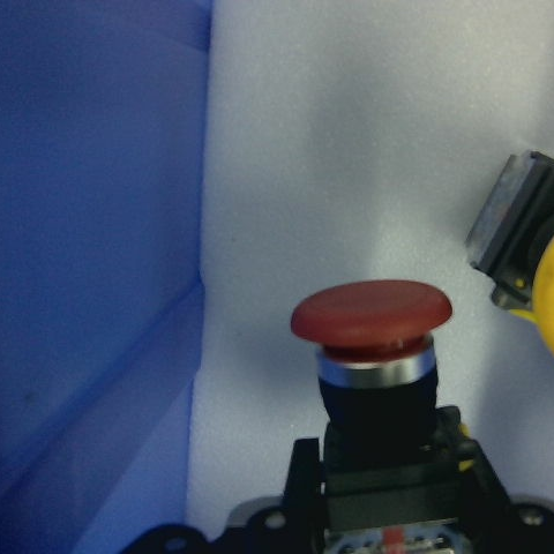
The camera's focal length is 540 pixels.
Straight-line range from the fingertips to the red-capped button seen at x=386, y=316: 60 millimeters.
